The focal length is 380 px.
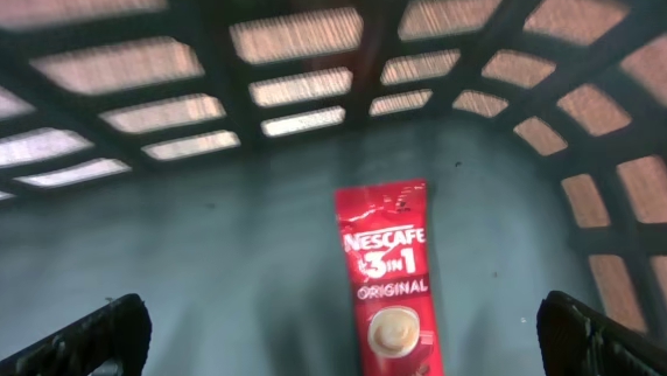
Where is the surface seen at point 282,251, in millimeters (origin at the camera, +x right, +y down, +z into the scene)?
(-20, 25, 150)

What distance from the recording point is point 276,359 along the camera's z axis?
14.4 centimetres

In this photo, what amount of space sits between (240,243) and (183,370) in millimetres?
49

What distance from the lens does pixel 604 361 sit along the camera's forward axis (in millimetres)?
68

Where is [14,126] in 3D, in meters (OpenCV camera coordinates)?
(-0.077, -0.015, 0.093)

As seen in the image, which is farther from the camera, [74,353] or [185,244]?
[185,244]

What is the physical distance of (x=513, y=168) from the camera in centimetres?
15.8

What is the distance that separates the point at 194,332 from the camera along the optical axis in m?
0.142

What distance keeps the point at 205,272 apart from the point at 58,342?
3.01 inches

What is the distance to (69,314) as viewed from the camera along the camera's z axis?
0.141 metres

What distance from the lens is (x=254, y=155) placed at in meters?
0.152

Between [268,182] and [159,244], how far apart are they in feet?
0.157

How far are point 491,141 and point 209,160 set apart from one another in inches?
4.61

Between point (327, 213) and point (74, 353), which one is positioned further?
point (327, 213)

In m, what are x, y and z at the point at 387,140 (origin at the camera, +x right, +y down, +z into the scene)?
(0.023, -0.020, 0.159)

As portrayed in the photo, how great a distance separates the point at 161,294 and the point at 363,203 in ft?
0.276

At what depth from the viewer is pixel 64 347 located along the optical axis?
0.070m

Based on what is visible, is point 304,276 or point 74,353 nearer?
point 74,353

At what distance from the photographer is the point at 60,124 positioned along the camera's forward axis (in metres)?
0.099

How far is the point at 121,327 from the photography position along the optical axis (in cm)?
8.4

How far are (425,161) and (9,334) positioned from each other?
0.168 meters
